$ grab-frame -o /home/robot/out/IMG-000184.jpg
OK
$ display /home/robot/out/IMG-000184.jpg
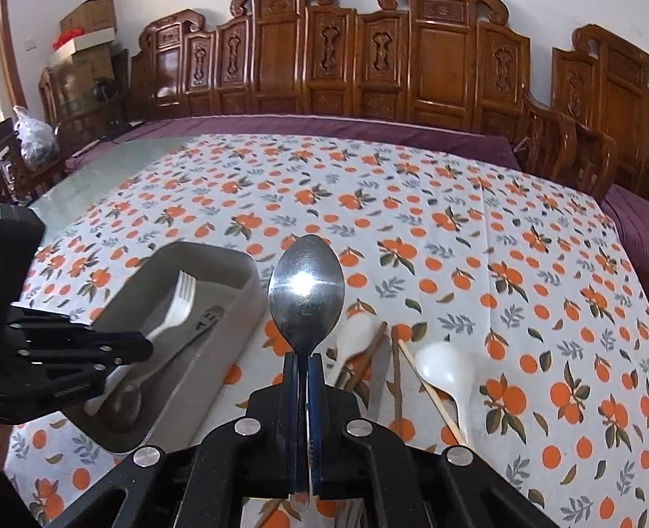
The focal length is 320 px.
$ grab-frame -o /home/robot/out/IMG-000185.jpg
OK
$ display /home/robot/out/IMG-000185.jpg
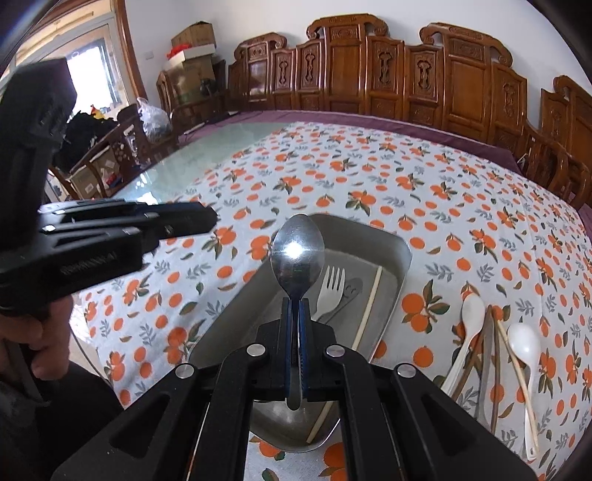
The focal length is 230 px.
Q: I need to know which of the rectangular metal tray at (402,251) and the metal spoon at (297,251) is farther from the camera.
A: the rectangular metal tray
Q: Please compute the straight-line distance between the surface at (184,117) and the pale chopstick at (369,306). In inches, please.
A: 71.6 inches
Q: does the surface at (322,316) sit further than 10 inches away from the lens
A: nope
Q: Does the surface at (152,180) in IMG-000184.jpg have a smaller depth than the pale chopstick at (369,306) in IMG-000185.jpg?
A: nope
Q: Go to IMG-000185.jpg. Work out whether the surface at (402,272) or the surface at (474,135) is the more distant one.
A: the surface at (474,135)
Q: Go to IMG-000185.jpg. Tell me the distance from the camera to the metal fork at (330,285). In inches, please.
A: 9.0 inches
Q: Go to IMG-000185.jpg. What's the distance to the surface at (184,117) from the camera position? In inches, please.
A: 54.1 inches
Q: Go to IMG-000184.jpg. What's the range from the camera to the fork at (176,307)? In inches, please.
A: 10.9 inches
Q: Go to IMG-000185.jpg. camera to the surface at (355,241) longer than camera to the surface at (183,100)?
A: nope
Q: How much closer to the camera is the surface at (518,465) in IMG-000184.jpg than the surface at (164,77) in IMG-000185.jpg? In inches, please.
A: 40.9 inches
